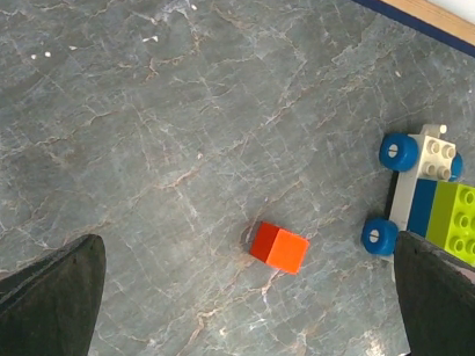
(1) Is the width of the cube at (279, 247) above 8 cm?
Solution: No.
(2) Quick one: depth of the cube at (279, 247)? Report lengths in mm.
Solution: 319 mm.
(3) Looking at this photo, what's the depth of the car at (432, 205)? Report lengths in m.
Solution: 0.344 m.
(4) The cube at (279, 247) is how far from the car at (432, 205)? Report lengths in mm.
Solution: 112 mm.
